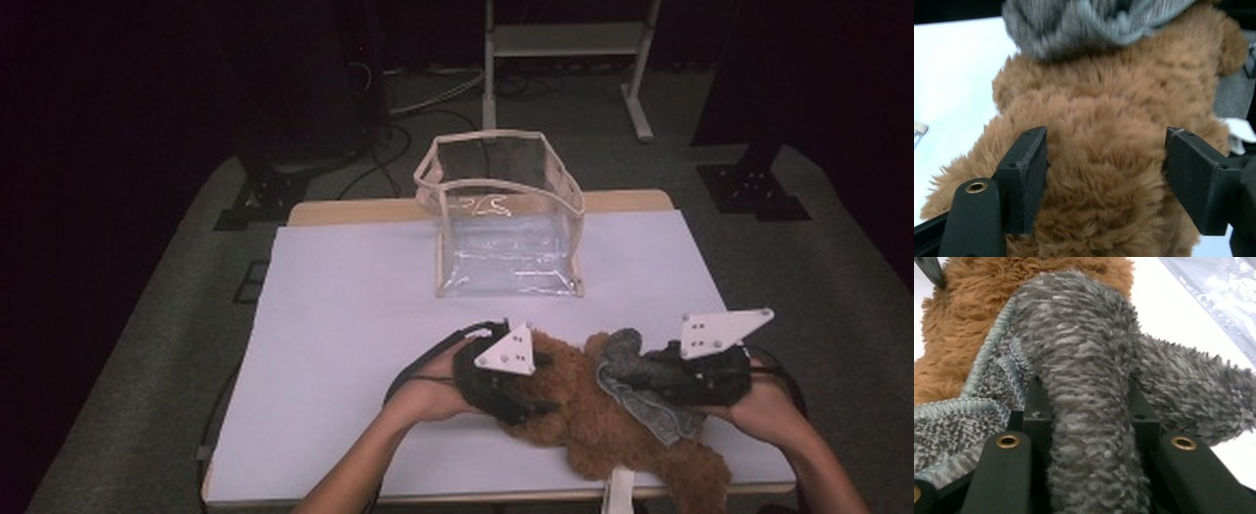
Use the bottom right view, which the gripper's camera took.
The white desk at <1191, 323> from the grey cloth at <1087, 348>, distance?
25 centimeters
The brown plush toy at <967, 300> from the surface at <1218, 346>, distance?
23 centimeters
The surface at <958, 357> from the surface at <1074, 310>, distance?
7 centimeters
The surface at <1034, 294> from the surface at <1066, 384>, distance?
3 centimeters
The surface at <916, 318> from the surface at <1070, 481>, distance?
26 centimeters
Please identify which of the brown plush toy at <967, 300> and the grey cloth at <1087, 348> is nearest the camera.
The closer one is the grey cloth.
